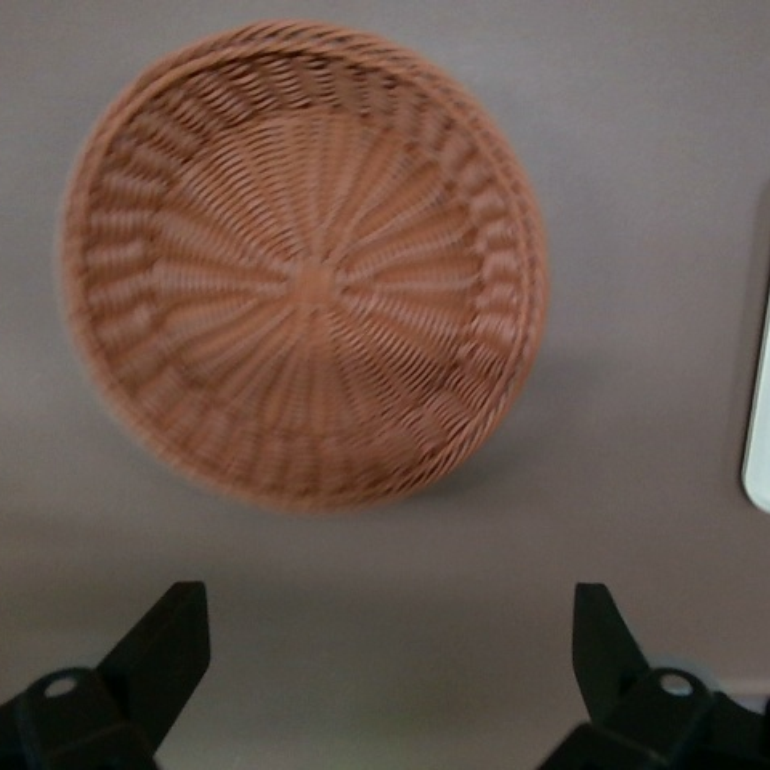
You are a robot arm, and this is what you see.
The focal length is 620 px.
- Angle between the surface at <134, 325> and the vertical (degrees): 36
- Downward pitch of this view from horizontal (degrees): 76
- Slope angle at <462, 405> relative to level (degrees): 49
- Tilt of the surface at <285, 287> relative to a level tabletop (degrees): 4
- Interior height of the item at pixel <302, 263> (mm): 44
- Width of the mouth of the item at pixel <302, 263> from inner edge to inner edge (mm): 276
